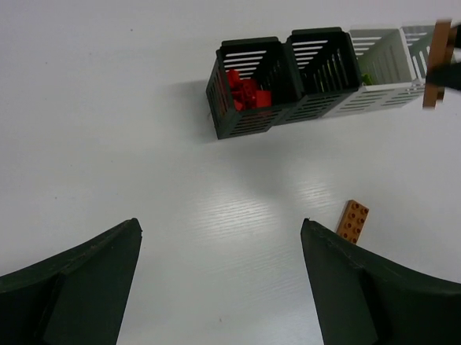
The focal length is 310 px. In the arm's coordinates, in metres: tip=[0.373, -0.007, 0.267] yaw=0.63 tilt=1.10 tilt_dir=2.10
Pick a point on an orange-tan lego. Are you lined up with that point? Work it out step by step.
Orange-tan lego: pixel (355, 214)
Going straight down, the gripper lands at: (186, 245)
Error right in the picture ~ 0.245 m
Error up in the picture ~ 0.046 m
Picture right, in the arm's axes = (cos(yaw), sin(yaw)) = (cos(0.63), sin(0.63)) = (0.808, 0.589)
Picture up, in the arm's axes = (-sin(yaw), cos(yaw)) = (-0.589, 0.808)
Move = error right * picture right + error up * picture up = 0.245 * (0.808, 0.589) + 0.046 * (-0.589, 0.808) = (0.171, 0.181) m
Goal = tip + move = (0.373, -0.007) + (0.171, 0.181) = (0.544, 0.174) m
Distance to move = sqrt(0.171**2 + 0.181**2) = 0.249 m
Lined up (within 0.02 m)? 0.249 >= 0.02, so no
